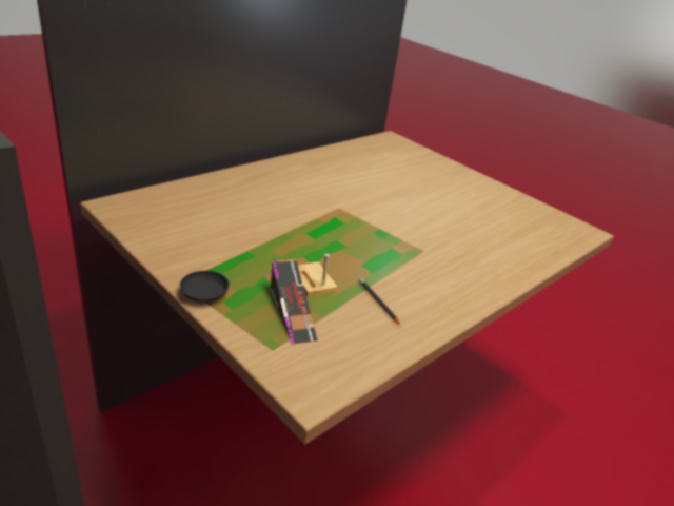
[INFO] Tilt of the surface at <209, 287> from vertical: 90 degrees
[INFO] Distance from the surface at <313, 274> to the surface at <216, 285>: 0.174 m
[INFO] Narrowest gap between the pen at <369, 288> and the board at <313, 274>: 0.053 m
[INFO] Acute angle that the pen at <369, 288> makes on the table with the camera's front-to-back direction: 33 degrees
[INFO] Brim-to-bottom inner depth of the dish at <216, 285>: 0.014 m
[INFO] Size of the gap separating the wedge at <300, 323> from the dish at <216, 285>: 0.073 m
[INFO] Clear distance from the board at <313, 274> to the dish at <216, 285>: 0.125 m
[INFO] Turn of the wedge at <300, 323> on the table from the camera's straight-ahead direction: 23 degrees
